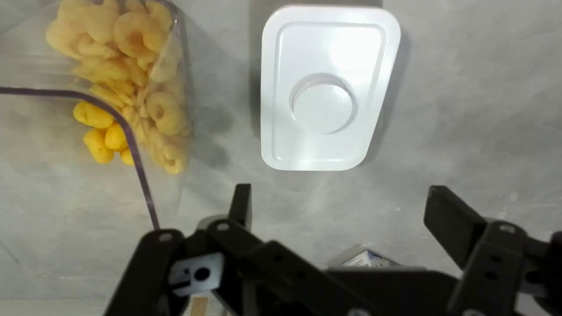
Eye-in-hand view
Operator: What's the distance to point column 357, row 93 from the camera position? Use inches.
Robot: I'd estimate 10.7 inches.
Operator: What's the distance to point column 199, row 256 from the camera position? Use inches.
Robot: I'd estimate 4.3 inches.
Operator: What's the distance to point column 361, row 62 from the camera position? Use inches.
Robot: I'd estimate 10.0 inches.
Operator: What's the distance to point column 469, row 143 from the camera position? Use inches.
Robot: I'd estimate 13.9 inches.
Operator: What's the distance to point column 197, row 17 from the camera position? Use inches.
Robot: I'd estimate 10.2 inches.
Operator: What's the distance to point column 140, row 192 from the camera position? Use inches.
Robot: I'd estimate 15.6 inches.
